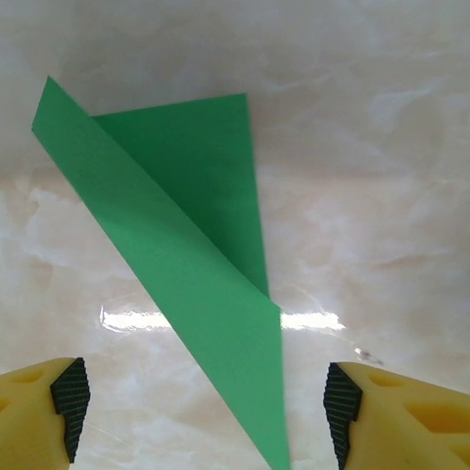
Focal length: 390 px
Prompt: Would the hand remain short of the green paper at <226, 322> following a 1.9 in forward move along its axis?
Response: Yep.

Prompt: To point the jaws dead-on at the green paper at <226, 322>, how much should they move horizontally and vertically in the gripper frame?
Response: 0.3 in right, 1.3 in down.

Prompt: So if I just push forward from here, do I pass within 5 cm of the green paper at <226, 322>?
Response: Yep.

